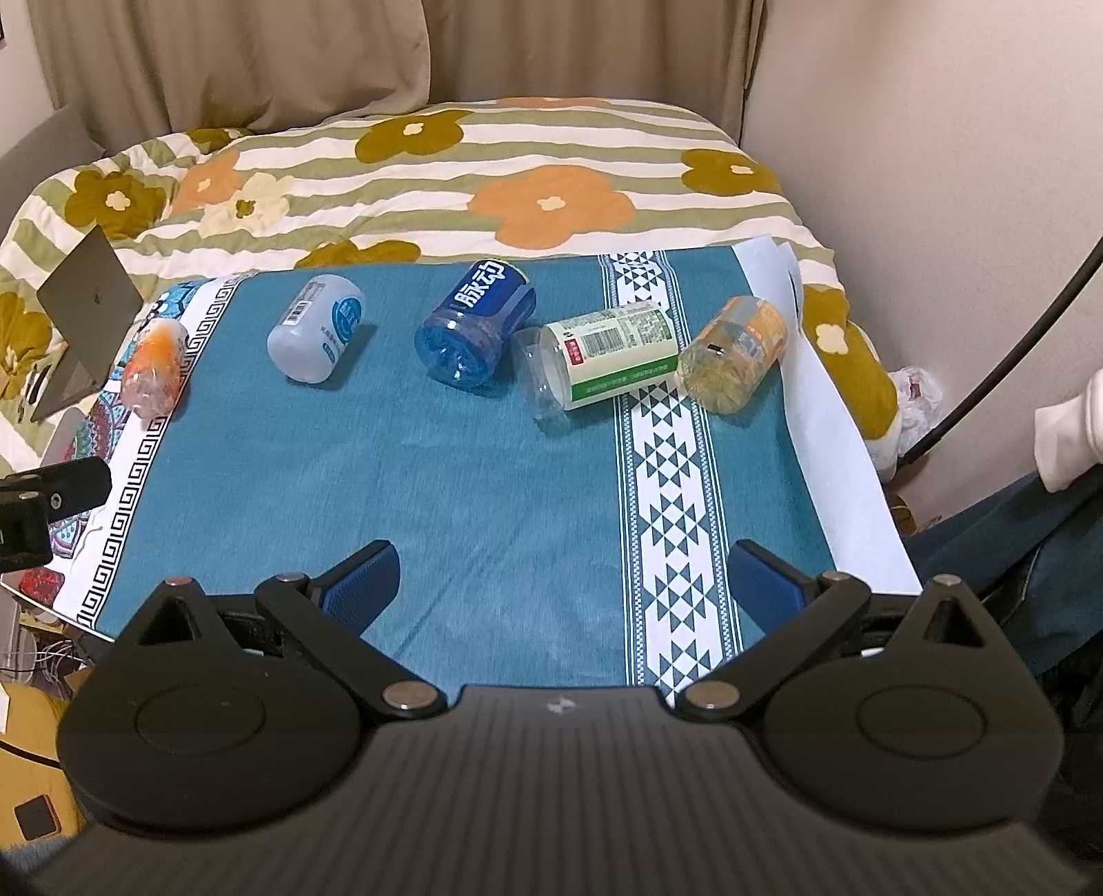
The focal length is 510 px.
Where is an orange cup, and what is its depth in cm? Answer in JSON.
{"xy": [156, 366], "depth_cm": 33.8}
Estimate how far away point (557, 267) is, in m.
0.465
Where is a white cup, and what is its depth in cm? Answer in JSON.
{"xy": [319, 336], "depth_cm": 35.1}
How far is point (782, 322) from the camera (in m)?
0.355
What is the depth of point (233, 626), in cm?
7.7
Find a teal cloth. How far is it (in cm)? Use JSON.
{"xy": [428, 476], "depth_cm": 33.9}
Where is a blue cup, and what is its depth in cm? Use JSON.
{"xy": [478, 322], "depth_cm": 34.1}
